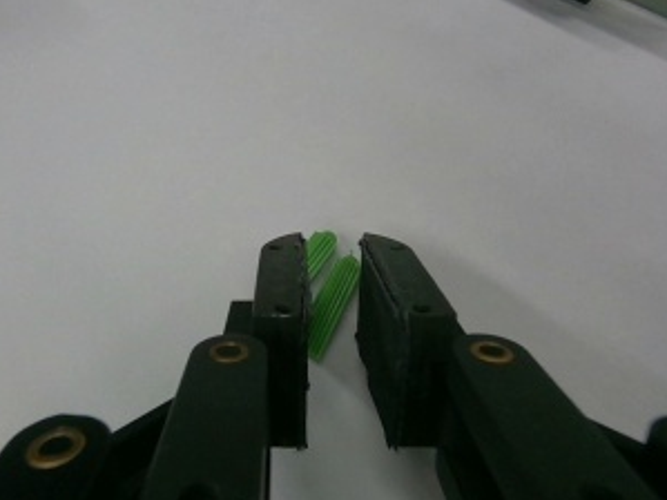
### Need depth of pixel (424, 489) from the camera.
Approximately 96 mm.

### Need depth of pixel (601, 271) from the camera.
Approximately 110 mm.

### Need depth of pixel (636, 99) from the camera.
Approximately 128 mm.

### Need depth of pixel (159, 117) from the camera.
Approximately 145 mm.

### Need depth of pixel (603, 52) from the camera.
Approximately 136 mm.

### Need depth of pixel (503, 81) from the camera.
Approximately 135 mm.

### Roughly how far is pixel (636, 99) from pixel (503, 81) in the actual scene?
Looks like 32 mm.

